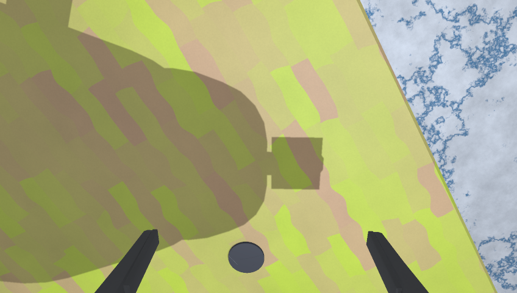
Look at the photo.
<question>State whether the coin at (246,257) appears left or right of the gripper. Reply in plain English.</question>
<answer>The side of the gripper that the coin at (246,257) is on is the left.</answer>
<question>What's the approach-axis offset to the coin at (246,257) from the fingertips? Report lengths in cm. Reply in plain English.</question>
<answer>In the pointing direction, the distance still to close between the jaws and the coin at (246,257) is 6.7cm.</answer>
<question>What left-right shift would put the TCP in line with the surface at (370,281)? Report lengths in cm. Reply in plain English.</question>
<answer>Lining my fingers up with the surface at (370,281) takes a sideways move of 7.3cm right.</answer>
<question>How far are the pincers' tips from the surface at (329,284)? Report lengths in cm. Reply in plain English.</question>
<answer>The surface at (329,284) is located 12.0cm from the end effector's fingertips.</answer>
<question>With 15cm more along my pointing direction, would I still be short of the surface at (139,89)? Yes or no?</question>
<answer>no</answer>
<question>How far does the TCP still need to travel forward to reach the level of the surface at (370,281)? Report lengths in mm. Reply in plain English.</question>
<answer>Measured along the approach axis, the fingertips are short of the surface at (370,281) by 67mm.</answer>
